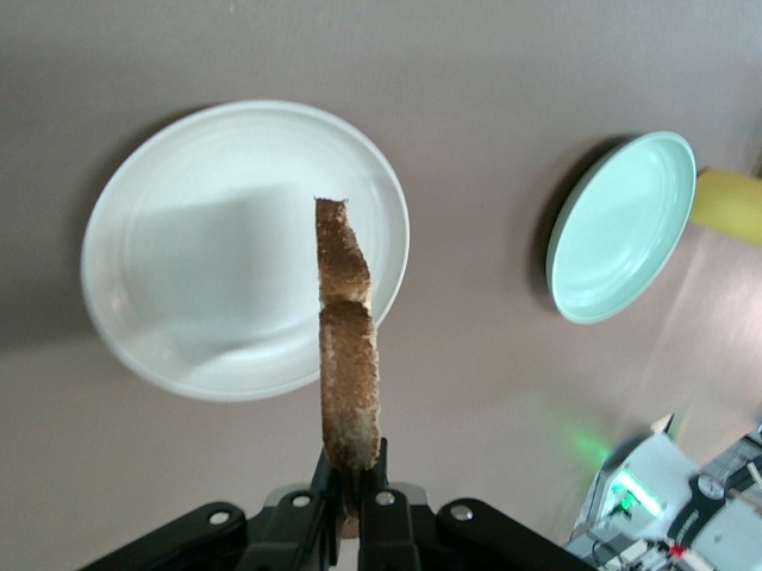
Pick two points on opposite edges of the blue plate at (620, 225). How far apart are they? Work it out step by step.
Actual size ~ 19.6 cm
Opposite edges: (563, 314), (676, 135)
Apparent size = sqrt((676 - 563)**2 + (314 - 135)**2) = 212 px
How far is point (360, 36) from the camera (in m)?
0.273
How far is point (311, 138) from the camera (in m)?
0.275
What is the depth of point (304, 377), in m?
0.343
